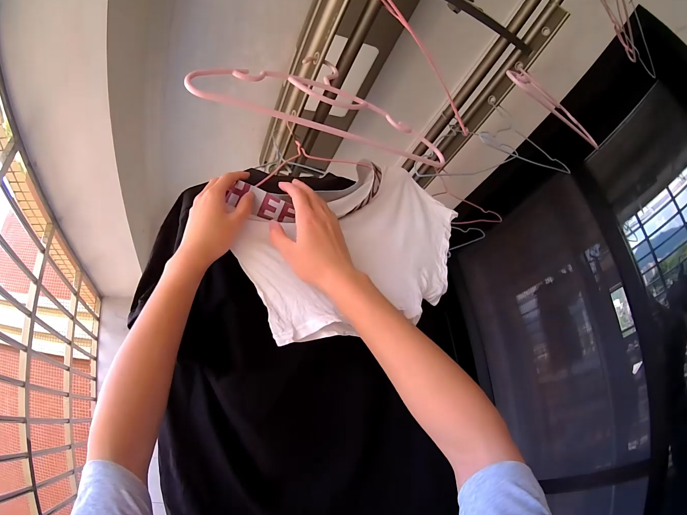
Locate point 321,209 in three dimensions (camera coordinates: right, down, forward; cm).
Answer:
(-2.9, -6.3, 41.3)

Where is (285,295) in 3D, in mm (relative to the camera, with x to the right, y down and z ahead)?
(-72, 49, 392)

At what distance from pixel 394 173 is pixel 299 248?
0.307 metres

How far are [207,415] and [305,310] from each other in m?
0.198

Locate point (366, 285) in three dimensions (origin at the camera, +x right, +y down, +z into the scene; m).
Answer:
(0.027, 0.032, 0.360)

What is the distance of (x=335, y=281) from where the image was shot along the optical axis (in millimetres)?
354

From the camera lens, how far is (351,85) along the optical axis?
90.2 centimetres

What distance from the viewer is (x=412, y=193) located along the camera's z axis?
1.882ft

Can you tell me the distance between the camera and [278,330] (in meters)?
0.364

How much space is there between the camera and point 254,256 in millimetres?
407

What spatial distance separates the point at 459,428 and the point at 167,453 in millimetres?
360

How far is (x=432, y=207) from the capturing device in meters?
0.564

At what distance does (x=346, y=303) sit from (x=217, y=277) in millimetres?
192

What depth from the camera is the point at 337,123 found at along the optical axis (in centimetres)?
112.3

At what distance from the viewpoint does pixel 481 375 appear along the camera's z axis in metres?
1.227

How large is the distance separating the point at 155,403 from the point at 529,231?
155.8 cm

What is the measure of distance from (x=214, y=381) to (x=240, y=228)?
0.208 metres

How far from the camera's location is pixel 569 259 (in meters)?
1.598
